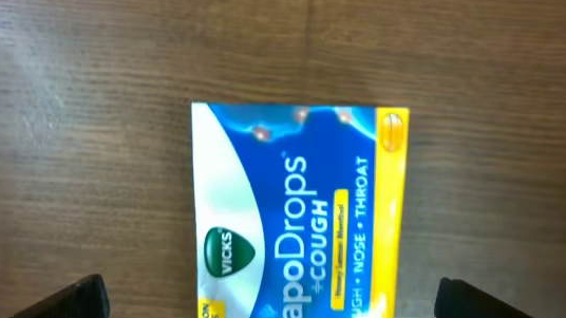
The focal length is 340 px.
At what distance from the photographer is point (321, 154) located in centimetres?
12.9

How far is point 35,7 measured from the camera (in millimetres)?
143

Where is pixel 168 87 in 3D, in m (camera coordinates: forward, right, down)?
(0.150, -0.050, -0.031)

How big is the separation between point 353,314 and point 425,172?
0.074 metres

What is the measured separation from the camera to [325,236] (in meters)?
0.130

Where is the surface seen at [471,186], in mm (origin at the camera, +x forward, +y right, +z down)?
(165, 91, 13)

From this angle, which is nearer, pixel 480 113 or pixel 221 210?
pixel 221 210

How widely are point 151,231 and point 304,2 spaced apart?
12.3 centimetres

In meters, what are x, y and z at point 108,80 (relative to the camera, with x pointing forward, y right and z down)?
(0.148, -0.075, -0.034)

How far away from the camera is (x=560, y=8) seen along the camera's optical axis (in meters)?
0.161

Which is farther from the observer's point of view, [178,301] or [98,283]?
[178,301]

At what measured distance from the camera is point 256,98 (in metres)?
0.153

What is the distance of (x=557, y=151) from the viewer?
0.167m

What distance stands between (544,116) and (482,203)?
5.1 centimetres

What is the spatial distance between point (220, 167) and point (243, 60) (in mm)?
53

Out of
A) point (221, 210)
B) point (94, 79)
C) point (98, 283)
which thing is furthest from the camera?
point (94, 79)

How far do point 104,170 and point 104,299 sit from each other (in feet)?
0.244

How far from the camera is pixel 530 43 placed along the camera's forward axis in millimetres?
161

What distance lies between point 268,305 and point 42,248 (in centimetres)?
10.6

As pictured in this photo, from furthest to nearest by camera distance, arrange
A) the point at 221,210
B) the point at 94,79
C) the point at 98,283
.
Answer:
1. the point at 94,79
2. the point at 221,210
3. the point at 98,283

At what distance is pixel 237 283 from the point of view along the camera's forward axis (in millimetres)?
128

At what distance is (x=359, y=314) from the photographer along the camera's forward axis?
0.133m

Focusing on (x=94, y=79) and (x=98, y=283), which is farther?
(x=94, y=79)
